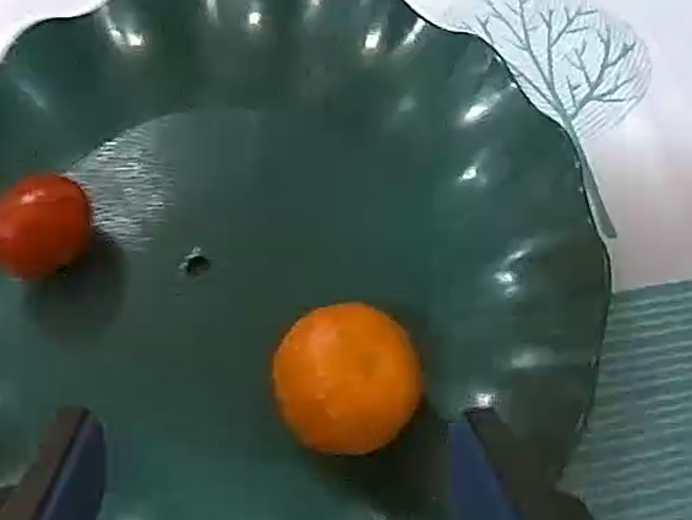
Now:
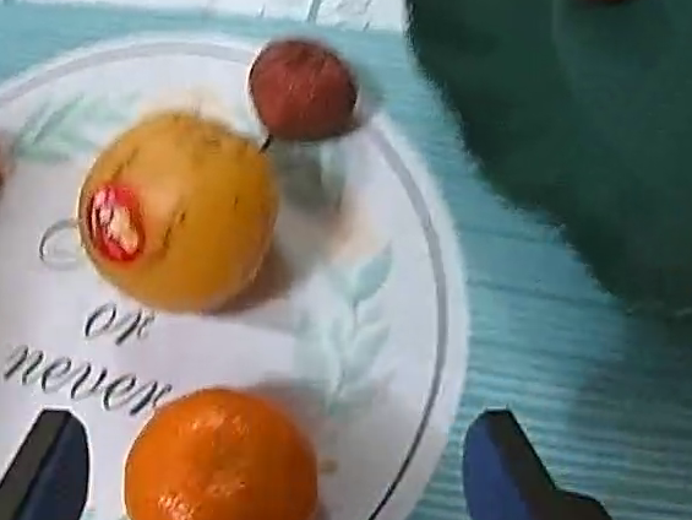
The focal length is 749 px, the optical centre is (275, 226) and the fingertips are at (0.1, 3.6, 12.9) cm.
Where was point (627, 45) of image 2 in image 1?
[70, 324]
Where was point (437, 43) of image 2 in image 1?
out of view
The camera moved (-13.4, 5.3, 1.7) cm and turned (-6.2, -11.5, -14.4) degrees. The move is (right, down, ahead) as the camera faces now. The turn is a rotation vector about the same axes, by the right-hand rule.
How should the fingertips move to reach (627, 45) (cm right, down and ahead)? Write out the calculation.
Same point in image 1: (70, 324)
Lens distortion: too large to triangulate
Depth by eye ≈ 22.1 cm
Right of the camera ≈ 11.5 cm
Down from the camera ≈ -5.9 cm
Offset = (right, down, depth) - fingertips = (11.5, -5.9, 22.1) - (0.1, 3.6, 12.9) = (11.4, -9.5, 9.2) cm
Would closing now pinch that exact spot? no
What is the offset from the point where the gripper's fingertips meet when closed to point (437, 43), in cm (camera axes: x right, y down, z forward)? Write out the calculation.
Same point in image 1: out of view, so can't triangulate
Depth by eye ≈ 21.0 cm
Right of the camera ≈ 4.7 cm
Down from the camera ≈ -5.3 cm
Offset = (right, down, depth) - fingertips = (4.7, -5.3, 21.0) - (0.1, 3.6, 12.9) = (4.6, -8.9, 8.1) cm
Would closing now pinch that exact spot? no
